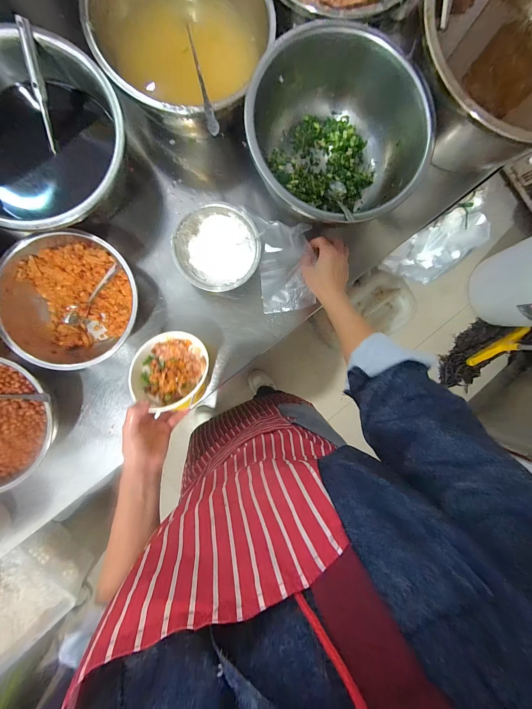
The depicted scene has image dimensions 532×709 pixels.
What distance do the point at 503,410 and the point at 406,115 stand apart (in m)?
1.32

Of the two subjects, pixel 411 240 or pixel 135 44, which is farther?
pixel 411 240

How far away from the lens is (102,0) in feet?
1.23

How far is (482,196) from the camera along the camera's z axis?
0.65 metres

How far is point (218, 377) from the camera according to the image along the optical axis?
1.664 ft

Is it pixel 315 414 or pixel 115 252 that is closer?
pixel 115 252

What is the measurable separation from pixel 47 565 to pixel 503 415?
183.9cm

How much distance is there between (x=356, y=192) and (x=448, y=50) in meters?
0.38

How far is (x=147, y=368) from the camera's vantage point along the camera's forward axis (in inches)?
16.61

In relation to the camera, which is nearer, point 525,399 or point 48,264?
point 48,264

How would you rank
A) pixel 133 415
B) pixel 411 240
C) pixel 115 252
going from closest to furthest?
pixel 133 415, pixel 115 252, pixel 411 240

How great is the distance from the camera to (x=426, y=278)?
0.83 meters

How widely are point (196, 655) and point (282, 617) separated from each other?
5.2 centimetres

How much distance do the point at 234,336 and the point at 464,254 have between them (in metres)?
0.71

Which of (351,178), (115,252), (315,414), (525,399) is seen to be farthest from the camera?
(525,399)

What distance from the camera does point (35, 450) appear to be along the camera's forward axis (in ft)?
1.43

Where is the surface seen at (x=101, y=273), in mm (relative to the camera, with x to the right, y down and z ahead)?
(-278, -137, 444)

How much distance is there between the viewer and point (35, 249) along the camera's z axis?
1.414 ft

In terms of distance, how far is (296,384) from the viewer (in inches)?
57.10

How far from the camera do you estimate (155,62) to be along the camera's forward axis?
1.516 ft

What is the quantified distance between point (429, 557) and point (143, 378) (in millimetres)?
402

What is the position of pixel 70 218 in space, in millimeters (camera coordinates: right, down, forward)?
(-287, -200, 387)

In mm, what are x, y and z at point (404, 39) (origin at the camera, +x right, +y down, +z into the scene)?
(280, -635, 530)
